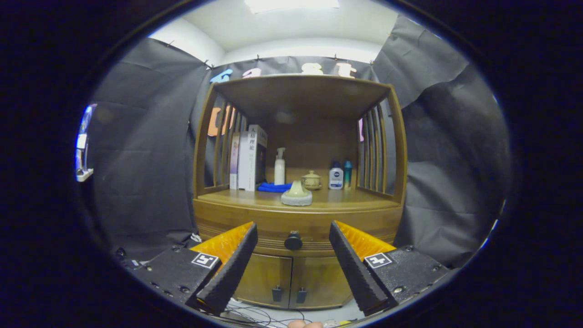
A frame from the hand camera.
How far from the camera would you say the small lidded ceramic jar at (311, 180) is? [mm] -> approximately 580 millimeters
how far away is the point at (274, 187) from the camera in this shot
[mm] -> approximately 516 millimeters
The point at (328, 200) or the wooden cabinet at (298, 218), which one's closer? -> the wooden cabinet
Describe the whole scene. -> A fisheye view shows a wooden cabinet with an open shelf, a drawer and two lower doors, with dark sheeting hung around it. On the shelf are bottles, a small lidded jar, something blue, a pale object near the front edge and upright box-like or book-like items. Two gripper jaws with black and orange parts reach in from the bottom.
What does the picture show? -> It shows a gripper facing a wooden cabinet whose open shelf holds bottles and other small items.
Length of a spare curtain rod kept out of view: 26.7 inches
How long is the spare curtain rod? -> The spare curtain rod is 26.7 inches long.
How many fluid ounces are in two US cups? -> Two US cups hold 16 US fluid ounces.
